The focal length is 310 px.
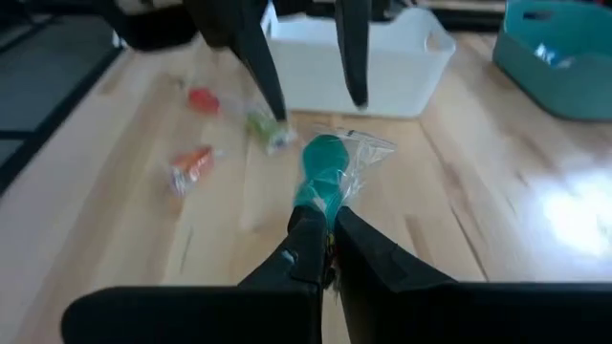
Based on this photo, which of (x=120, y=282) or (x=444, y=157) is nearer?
(x=120, y=282)

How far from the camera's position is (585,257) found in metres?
0.235

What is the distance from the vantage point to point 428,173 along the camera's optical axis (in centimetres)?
29.1

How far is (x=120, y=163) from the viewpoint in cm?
27.4

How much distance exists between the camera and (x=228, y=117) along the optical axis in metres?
0.335

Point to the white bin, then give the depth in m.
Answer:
[383,58], 0.294 m

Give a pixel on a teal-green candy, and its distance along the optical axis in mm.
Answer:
[323,171], 115 mm

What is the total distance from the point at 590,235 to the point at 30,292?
407mm

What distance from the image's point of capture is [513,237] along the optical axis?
24.4 centimetres

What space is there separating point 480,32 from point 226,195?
568 millimetres

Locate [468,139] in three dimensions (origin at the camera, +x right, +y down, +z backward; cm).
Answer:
(17.6, -3.3, -33.2)

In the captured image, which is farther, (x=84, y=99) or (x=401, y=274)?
(x=84, y=99)

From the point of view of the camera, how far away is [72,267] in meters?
0.204

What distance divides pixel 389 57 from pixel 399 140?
0.273 ft

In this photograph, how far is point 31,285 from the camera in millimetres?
194

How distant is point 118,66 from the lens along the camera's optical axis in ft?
1.307

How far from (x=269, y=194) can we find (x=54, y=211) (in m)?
0.163

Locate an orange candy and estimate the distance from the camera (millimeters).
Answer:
[191,163], 263 millimeters

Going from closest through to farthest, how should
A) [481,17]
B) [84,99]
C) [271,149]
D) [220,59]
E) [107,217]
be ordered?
[107,217]
[271,149]
[84,99]
[220,59]
[481,17]

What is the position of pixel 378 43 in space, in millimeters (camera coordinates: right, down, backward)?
(98, -168, -410)
